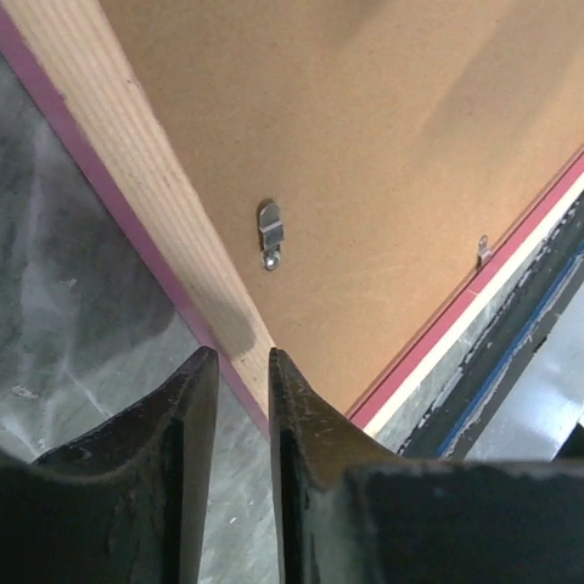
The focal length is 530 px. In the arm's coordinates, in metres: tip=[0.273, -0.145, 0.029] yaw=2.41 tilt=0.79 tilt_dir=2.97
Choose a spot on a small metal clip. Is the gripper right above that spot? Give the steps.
Small metal clip: at (269, 213)
Where the gripper would land: (229, 347)
Error right in the picture: about 0.022 m
Error up in the picture: about 0.033 m
Picture right, in the arm's axes = (cos(yaw), sin(yaw)) = (cos(2.41), sin(2.41)) = (-0.744, 0.668)
Picture up, in the arm's axes = (-sin(yaw), cos(yaw)) = (-0.668, -0.744)
Move = error right * picture right + error up * picture up = 0.022 * (-0.744, 0.668) + 0.033 * (-0.668, -0.744) = (-0.038, -0.010) m
Goal = tip + move = (0.273, -0.145) + (-0.038, -0.010) = (0.235, -0.155) m
Length of the move = sqrt((-0.038)^2 + (-0.010)^2) = 0.039 m
Lined up (within 0.02 m)? 0.039 >= 0.02, so no
